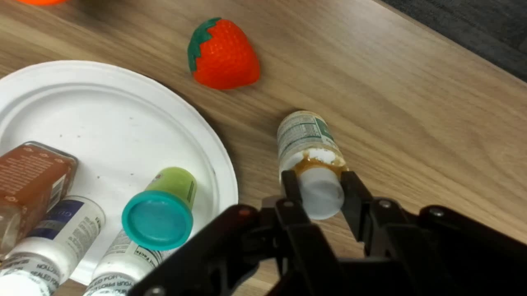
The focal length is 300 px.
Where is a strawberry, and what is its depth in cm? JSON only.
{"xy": [225, 55], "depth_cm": 18.7}
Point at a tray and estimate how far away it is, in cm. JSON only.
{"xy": [123, 107], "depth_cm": 24.0}
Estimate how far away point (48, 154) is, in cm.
24.3
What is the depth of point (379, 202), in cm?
12.7
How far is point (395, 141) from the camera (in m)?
0.260
